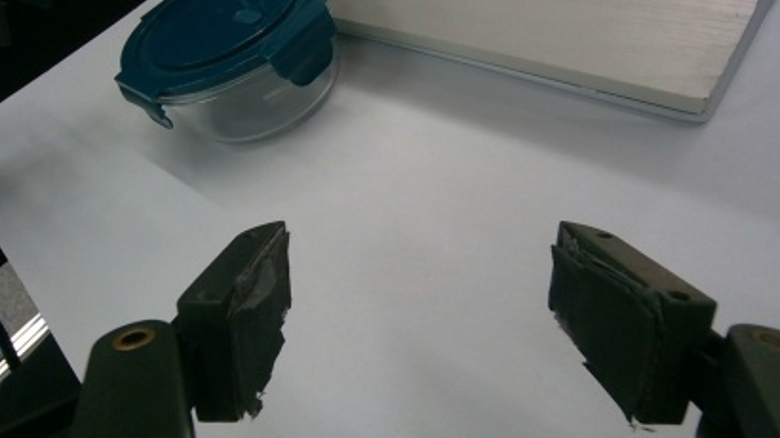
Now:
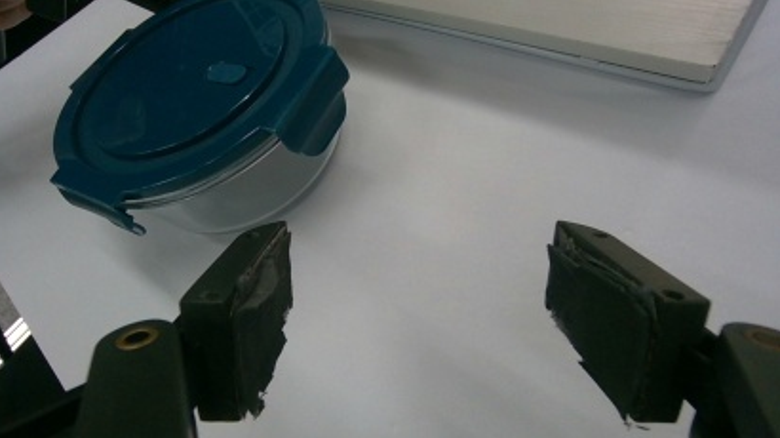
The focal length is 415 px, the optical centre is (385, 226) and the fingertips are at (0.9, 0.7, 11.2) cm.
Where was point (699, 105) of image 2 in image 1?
[691, 135]
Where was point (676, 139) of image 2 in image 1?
[670, 167]
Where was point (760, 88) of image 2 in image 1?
[749, 120]
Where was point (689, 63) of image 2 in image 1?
[682, 95]
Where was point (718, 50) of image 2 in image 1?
[709, 84]
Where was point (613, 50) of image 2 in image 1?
[611, 81]
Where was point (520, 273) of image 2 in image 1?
[518, 279]
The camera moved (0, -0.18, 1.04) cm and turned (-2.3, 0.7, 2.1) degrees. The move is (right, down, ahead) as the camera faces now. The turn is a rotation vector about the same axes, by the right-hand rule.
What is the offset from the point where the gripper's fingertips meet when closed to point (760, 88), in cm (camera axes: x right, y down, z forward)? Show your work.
Same point in image 1: (749, 120)
Lens distortion: small, but there's too little parallax to triangulate reliably
Estimated depth: about 19.1 cm
Right of the camera = (x - centre x) * depth / focal length = (760 - 385) * 19.1 / 415 = 17.3 cm
Down from the camera = (y - centre y) * depth / focal length = (88 - 226) * 19.1 / 415 = -6.4 cm
From the fingertips = (right, down, depth) - fingertips = (17.3, -6.4, 19.1) - (0.9, 0.7, 11.2) = (16.4, -7.1, 7.9) cm
Would the fingertips close on that exact spot? no
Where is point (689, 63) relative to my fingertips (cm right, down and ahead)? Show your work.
Same point in image 1: (682, 95)
Lens distortion: small
Corrected for the turn = (682, 95) rotated by (2.3, -0.7, -2.1) degrees = (673, 67)
Parallax in x = 673 - 689 = -16 px
Pixels from centre = 673 - 385 = 288 px
Depth = (focal length * move right - pixels from centre * move ahead) / parallax = (415 * 0 - 288 * 1.04) / (-16) = (0 - 299.52) / (-16) = -299.52 / (-16) = 18.7 cm
Right of the camera = (x - centre x) * depth / focal length = (689 - 385) * 18.7 / 415 = 13.7 cm
Down from the camera = (y - centre y) * depth / focal length = (63 - 226) * 18.7 / 415 = -7.3 cm
From the fingertips = (right, down, depth) - fingertips = (13.7, -7.3, 18.7) - (0.9, 0.7, 11.2) = (12.8, -8.0, 7.5) cm
Would the fingertips close on that exact spot? no
